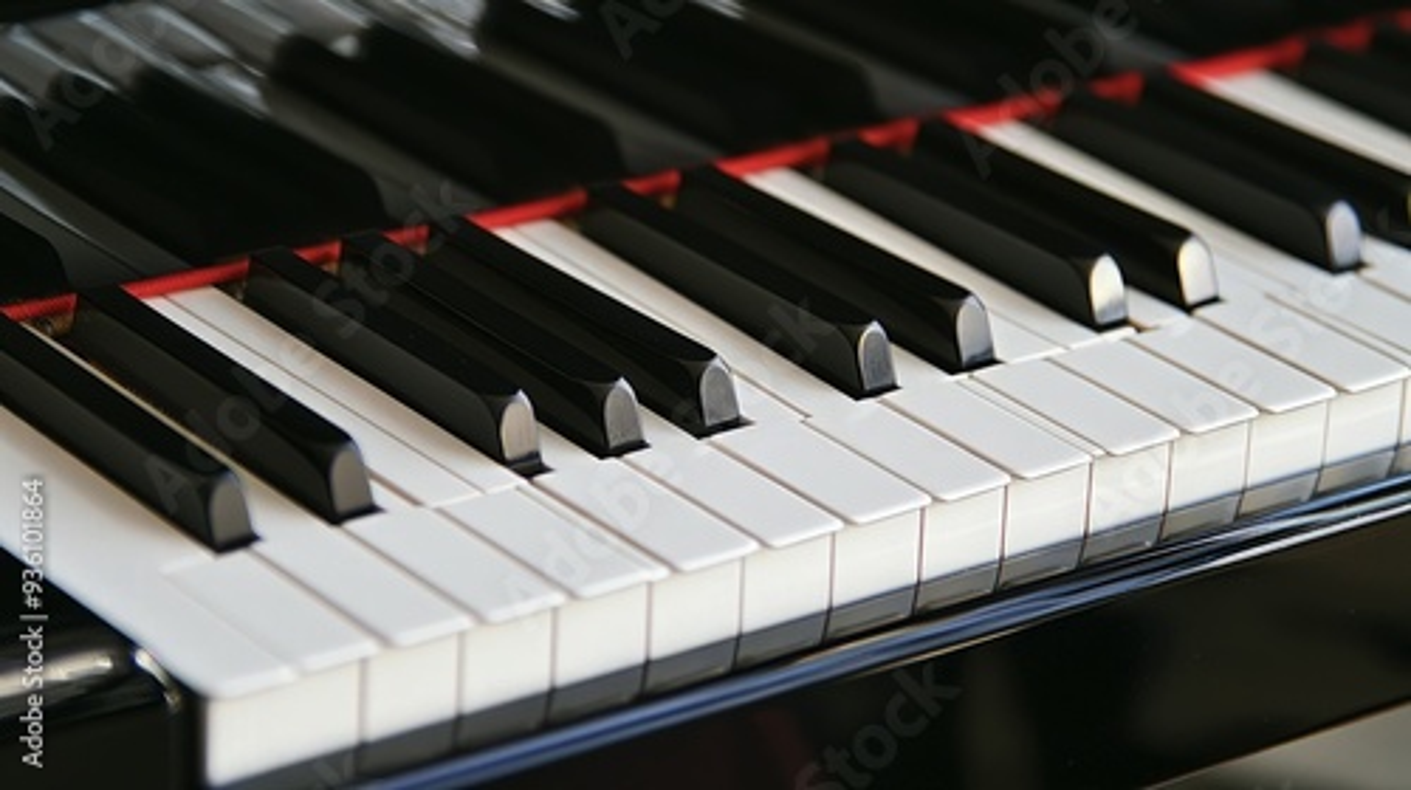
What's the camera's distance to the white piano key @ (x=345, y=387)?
38.9 in
